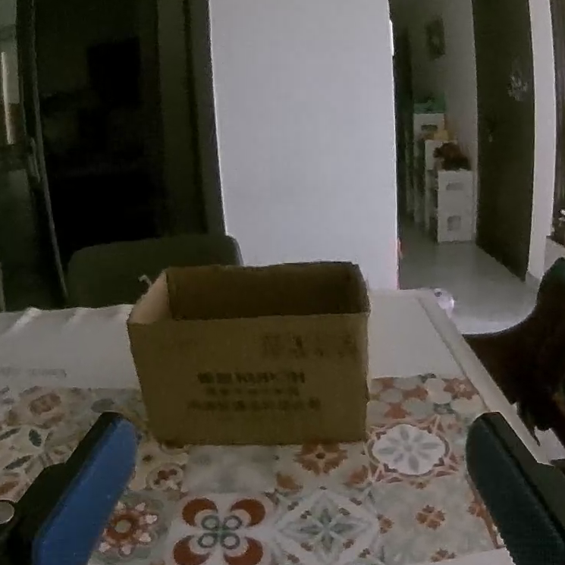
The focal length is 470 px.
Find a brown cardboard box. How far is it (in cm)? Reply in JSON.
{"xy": [241, 355], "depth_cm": 42.8}
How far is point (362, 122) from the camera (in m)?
1.490
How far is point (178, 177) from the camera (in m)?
1.661
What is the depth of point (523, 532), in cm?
7.6
